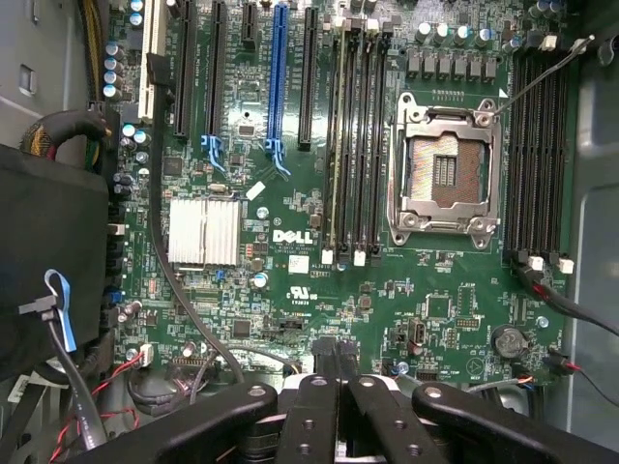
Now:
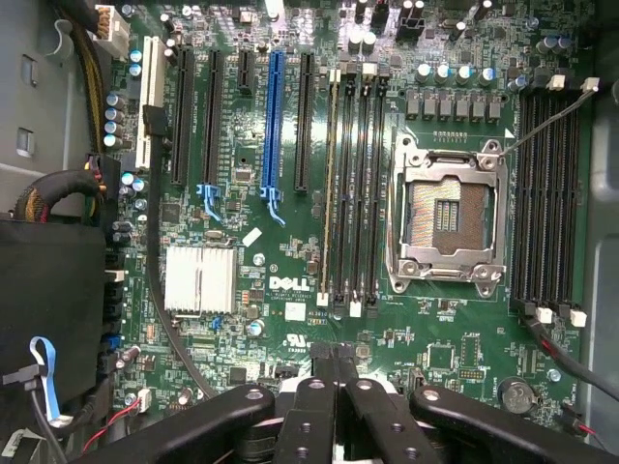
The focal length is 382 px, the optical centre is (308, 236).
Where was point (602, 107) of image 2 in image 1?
[587, 70]
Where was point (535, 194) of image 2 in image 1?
[527, 151]
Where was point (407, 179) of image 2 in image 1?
[408, 134]
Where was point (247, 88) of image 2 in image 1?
[251, 41]
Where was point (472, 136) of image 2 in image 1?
[468, 95]
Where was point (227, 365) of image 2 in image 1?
[231, 319]
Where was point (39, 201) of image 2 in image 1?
[45, 138]
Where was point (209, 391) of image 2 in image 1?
[214, 342]
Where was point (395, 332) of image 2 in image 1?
[395, 283]
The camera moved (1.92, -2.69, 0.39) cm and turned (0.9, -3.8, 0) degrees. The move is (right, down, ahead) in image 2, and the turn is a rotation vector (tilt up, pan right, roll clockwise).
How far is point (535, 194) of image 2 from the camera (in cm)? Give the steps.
Match in image 1: (527, 151)
Lens distortion: small
With the camera's turn undone = (527, 151) rotated by (-0.9, 3.8, 0) degrees = (561, 154)
Disparity in y = 154 - 194 = -40 px
Pixels from centre = 154 - 236 = -82 px
Depth = (focal length · move down - pixels from centre · move ahead) / disparity = (382 · (-2.69) - (-82) · 0.39) / (-40) = (-1027.58 - (-31.98)) / (-40) = -995.6 / (-40) = 24.9 cm
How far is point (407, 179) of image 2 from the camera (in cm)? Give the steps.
Match in image 1: (408, 134)
Lens distortion: small
With the camera's turn undone = (408, 134) rotated by (-0.9, 3.8, 0) degrees = (435, 138)
Disparity in y = 138 - 179 = -41 px
Pixels from centre = 138 - 236 = -98 px
Depth = (focal length · move down - pixels from centre · move ahead) / disparity = (382 · (-2.69) - (-98) · 0.39) / (-41) = (-1027.58 - (-38.22)) / (-41) = -989.36 / (-41) = 24.1 cm
